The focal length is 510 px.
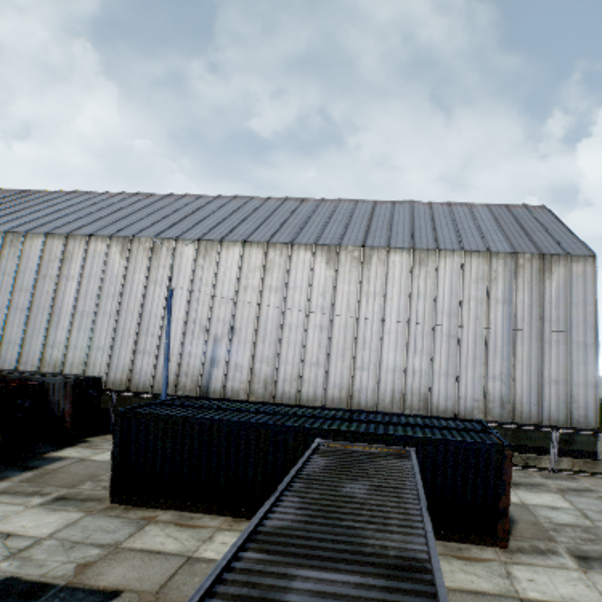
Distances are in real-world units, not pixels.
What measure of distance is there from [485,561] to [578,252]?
70.8 ft

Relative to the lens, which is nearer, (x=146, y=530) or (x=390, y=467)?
(x=390, y=467)

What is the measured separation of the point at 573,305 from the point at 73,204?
36267mm

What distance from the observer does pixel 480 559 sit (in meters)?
13.0

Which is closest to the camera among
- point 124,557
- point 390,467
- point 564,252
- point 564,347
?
point 390,467

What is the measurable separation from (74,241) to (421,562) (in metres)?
32.7

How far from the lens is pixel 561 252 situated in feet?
95.0

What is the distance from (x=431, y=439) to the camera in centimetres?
1453

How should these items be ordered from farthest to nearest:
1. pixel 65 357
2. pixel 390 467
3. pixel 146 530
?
pixel 65 357, pixel 146 530, pixel 390 467

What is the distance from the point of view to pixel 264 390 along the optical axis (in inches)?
1136

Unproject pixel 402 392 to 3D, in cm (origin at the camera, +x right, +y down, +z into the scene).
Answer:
(559, 508, 2762)

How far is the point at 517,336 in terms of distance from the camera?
1087 inches

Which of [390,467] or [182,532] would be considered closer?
[390,467]

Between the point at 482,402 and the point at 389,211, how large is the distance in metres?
17.3

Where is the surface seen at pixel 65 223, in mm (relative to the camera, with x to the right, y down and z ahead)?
(-15814, -5010, 36125)

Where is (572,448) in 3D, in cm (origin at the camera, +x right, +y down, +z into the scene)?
(1419, 772, 2554)

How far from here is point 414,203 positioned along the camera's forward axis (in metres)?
41.3

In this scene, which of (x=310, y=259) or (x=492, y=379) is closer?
(x=492, y=379)

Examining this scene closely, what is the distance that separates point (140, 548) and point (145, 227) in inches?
1007

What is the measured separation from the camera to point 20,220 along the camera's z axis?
37.5 m

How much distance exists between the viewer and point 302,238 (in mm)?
32400

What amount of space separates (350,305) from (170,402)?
43.3 ft

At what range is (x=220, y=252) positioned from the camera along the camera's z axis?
3200 centimetres
